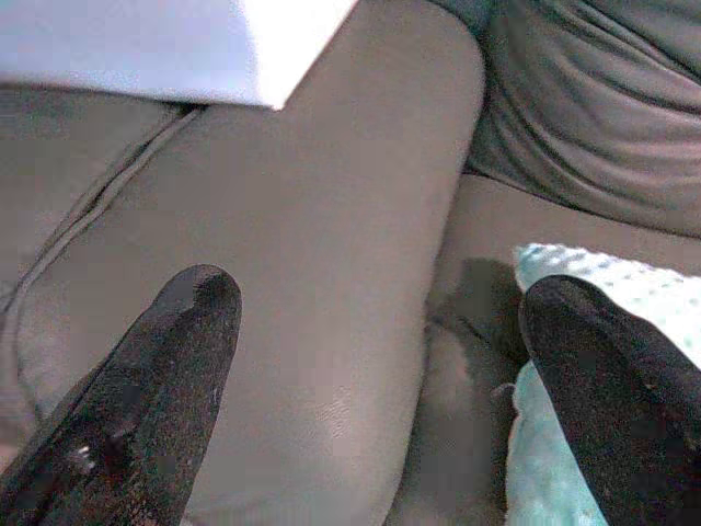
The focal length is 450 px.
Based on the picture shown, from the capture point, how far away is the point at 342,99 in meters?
0.374

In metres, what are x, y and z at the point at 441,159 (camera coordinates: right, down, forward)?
(0.085, -0.098, 0.419)

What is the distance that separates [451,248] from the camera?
47.4 cm

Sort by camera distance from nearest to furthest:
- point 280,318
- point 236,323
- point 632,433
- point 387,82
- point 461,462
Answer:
1. point 632,433
2. point 236,323
3. point 280,318
4. point 461,462
5. point 387,82

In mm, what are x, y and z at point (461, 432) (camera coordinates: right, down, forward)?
(79, 122, 317)

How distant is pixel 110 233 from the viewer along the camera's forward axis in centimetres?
26.7

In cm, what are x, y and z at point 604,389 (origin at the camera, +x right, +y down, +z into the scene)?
(4.2, 2.1, 7.4)

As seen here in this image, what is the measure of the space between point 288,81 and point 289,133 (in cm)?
4.6

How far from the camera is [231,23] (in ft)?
0.893

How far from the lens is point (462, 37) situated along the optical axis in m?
0.529

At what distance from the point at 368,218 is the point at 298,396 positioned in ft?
0.432

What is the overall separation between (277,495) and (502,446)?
169 mm

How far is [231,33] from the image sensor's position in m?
0.279

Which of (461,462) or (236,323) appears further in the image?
(461,462)

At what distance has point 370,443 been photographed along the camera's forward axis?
24.9 centimetres

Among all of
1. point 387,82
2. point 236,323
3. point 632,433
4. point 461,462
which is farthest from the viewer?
point 387,82

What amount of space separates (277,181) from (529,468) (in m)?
0.245

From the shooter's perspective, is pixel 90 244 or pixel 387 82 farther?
pixel 387 82

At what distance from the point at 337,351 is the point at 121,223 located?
0.155 m

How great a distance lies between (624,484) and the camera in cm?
6.9

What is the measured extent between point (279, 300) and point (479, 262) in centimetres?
27.2

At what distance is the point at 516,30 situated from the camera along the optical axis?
0.513 meters

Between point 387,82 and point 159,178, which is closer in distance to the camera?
point 159,178
